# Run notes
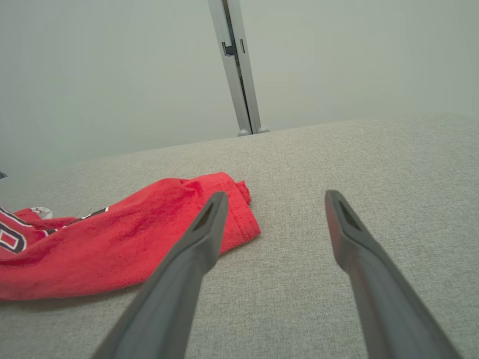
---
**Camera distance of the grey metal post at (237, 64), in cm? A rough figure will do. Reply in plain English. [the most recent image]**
The distance from the camera to the grey metal post at (237, 64) comes out to 74 centimetres.

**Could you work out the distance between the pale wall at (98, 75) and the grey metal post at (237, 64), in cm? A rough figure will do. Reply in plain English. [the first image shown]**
The segment joining the pale wall at (98, 75) and the grey metal post at (237, 64) has a length of 43 centimetres.

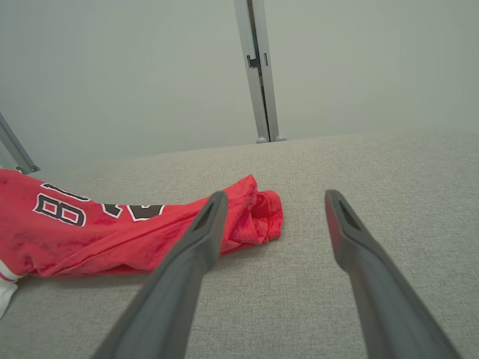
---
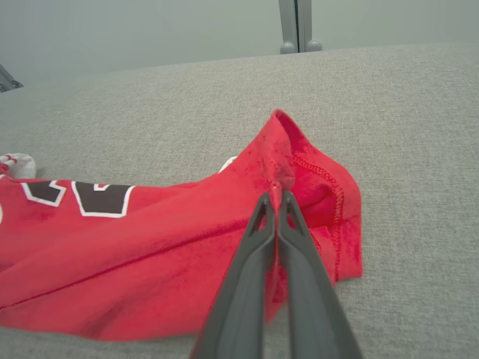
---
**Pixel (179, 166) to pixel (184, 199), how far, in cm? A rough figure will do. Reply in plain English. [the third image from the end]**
The direct distance between pixel (179, 166) and pixel (184, 199) works out to 14 centimetres.

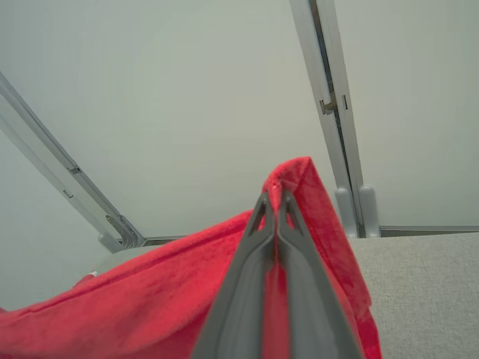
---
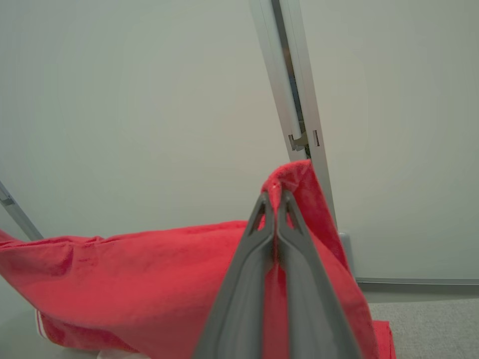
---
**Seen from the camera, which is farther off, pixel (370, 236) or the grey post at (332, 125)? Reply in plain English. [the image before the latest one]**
Comparing the grey post at (332, 125) and pixel (370, 236), the more distant object is pixel (370, 236).

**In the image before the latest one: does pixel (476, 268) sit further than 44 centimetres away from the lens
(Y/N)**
N.

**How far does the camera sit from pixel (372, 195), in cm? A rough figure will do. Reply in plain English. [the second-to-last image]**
The estimated depth of pixel (372, 195) from the camera is 65 centimetres.

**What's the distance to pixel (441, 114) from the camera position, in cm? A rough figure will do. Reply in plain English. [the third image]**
The estimated depth of pixel (441, 114) from the camera is 18 centimetres.

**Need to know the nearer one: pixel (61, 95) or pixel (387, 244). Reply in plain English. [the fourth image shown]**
Looking at pixel (61, 95) and pixel (387, 244), the camera sits closer to pixel (387, 244).

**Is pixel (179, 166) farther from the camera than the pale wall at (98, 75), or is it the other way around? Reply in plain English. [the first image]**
From the camera's viewpoint, the farther of pixel (179, 166) and the pale wall at (98, 75) is the pale wall at (98, 75).

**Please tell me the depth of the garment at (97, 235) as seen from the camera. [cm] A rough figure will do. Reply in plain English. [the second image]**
The garment at (97, 235) has a depth from the camera of 27 centimetres.

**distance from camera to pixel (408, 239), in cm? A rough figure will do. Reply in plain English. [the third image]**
Pixel (408, 239) sits 13 centimetres from the camera.

